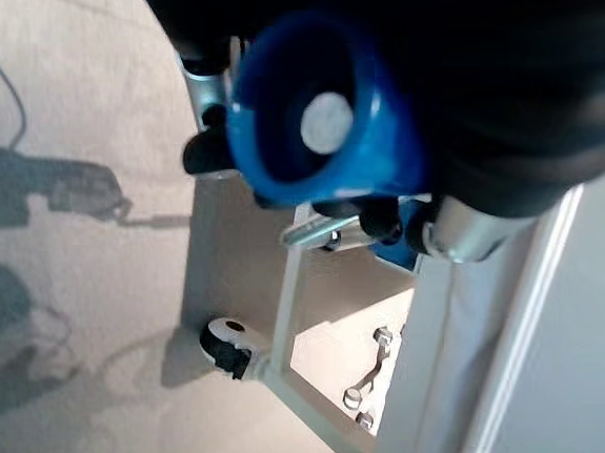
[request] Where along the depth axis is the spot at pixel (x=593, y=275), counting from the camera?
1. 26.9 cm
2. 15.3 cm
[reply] 2
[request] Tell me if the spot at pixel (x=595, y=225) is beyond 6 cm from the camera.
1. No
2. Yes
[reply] 2
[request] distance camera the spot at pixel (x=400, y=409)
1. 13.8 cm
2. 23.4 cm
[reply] 2
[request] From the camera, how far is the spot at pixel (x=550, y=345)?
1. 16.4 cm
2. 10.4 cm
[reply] 1
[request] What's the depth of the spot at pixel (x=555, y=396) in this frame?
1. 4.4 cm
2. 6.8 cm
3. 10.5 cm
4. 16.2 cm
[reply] 4
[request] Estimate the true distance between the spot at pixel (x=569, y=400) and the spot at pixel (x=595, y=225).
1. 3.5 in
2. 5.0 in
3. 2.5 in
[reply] 1
